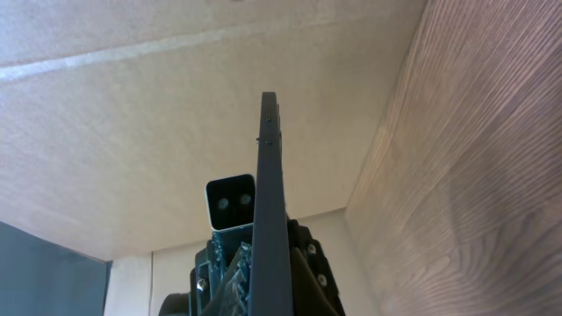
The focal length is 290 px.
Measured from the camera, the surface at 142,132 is 43.7 cm away.
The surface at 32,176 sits 47.3 cm from the camera.
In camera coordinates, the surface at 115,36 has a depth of 30.7 cm.
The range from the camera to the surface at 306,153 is 57.9 cm.
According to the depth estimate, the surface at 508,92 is 27.6 cm from the camera.
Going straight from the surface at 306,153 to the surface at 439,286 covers 33.3 cm.
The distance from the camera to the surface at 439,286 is 48.6 cm.
